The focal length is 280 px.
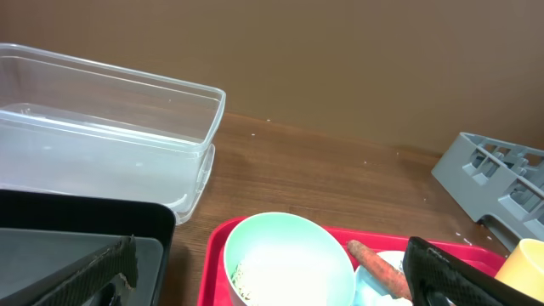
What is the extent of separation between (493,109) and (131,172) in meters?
0.75

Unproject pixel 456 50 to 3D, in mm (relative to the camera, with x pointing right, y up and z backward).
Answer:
(377, 212, -561)

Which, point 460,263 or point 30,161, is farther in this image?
point 30,161

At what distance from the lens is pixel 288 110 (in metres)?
0.62

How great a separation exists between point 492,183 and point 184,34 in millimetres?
613

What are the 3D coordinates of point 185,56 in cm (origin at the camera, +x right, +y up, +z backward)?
(-17.6, 19.7, -55.7)

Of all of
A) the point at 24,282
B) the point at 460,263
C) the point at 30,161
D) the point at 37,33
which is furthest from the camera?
the point at 37,33

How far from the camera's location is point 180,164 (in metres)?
0.28

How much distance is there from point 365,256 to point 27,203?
0.33 meters

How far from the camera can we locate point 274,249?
0.30 m

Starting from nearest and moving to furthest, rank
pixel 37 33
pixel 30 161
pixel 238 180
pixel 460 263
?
pixel 460 263 → pixel 30 161 → pixel 238 180 → pixel 37 33

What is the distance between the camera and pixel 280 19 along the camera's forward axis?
0.53m

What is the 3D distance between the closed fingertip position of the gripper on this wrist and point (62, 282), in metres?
0.06

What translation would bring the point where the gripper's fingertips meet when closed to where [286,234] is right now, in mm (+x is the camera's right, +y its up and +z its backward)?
(16, -54, -204)

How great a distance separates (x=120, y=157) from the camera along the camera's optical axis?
0.911ft

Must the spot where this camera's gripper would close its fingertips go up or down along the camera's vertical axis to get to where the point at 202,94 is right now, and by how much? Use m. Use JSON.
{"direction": "up", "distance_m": 0.123}

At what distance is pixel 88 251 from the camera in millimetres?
257

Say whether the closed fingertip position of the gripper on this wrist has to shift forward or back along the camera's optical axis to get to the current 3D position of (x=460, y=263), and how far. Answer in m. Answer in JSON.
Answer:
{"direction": "back", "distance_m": 0.023}

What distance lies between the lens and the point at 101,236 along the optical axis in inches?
10.74

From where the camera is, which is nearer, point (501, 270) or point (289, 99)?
point (501, 270)

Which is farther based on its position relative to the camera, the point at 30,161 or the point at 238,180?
the point at 238,180

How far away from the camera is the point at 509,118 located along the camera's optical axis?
2.104ft

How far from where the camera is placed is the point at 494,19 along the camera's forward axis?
1.745ft

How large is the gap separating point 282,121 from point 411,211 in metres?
0.32

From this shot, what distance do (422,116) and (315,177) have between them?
0.34 meters

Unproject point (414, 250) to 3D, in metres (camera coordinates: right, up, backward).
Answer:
(0.046, -0.031, -0.089)

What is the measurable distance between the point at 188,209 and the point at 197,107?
17.5cm
